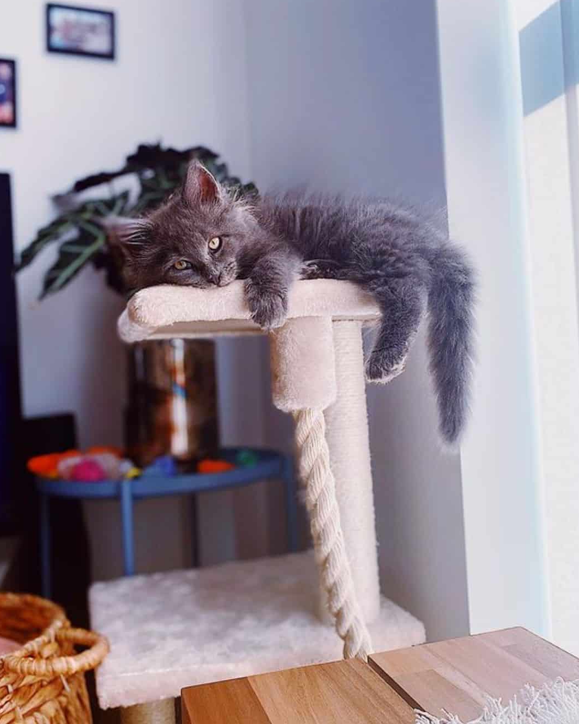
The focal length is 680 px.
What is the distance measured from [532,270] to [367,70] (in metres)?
0.49

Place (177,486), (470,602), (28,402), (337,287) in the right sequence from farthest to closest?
(28,402)
(177,486)
(470,602)
(337,287)

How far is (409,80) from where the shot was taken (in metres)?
1.03

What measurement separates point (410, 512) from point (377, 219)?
0.49m

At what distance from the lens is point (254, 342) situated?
187 cm

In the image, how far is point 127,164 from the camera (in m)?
1.44

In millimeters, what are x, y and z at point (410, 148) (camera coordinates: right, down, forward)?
(185, -324, 1027)

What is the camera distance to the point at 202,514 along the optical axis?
188 cm

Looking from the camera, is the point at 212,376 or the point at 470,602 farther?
the point at 212,376

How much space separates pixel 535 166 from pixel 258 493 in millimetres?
1252

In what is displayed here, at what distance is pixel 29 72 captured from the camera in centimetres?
175

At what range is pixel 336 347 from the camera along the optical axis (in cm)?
95

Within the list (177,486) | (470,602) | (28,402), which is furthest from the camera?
(28,402)

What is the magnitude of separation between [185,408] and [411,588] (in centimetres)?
60

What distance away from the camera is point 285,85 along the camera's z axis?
1.60 metres

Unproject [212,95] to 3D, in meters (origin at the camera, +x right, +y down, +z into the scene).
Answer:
(-0.22, -0.75, 1.89)

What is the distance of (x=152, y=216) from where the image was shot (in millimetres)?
864

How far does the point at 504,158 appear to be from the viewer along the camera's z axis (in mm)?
959

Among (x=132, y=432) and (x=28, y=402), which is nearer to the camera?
(x=132, y=432)

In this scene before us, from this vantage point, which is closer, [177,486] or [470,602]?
[470,602]

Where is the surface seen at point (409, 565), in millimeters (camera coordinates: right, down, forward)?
(192, 324, 1093)

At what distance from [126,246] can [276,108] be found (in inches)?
35.8

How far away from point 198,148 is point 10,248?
0.47 meters
